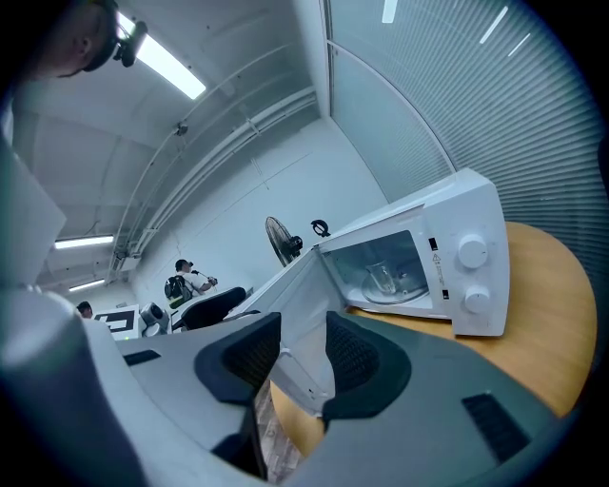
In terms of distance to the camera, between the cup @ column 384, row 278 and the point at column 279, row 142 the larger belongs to the point at column 279, row 142.
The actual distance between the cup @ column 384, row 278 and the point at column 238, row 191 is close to 245 centimeters.
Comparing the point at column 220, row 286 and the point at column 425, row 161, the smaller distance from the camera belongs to the point at column 425, row 161.
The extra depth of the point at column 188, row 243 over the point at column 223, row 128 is 63 centimeters.
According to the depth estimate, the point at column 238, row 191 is 223 centimeters from the camera.
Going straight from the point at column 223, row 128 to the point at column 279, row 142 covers 102 centimeters.
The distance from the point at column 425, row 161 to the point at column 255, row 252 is 231 centimeters.
